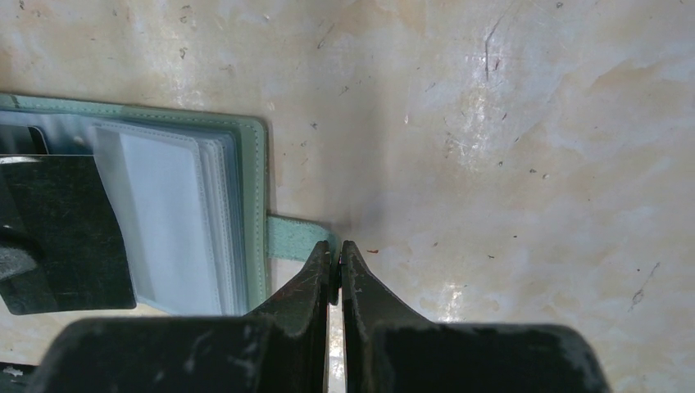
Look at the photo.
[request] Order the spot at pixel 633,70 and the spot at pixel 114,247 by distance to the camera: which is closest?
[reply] spot at pixel 633,70
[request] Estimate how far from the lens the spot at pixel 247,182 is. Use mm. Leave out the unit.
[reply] 147
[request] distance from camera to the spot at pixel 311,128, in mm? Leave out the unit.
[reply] 138
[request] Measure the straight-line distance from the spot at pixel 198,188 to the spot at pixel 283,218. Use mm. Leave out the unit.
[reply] 38
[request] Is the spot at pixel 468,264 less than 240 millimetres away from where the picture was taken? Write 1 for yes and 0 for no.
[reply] 1
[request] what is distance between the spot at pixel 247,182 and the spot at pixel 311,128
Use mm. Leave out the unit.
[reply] 35
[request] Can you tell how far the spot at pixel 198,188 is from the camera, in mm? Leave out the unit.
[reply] 134
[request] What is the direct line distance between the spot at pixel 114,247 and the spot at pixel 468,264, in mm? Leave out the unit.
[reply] 160
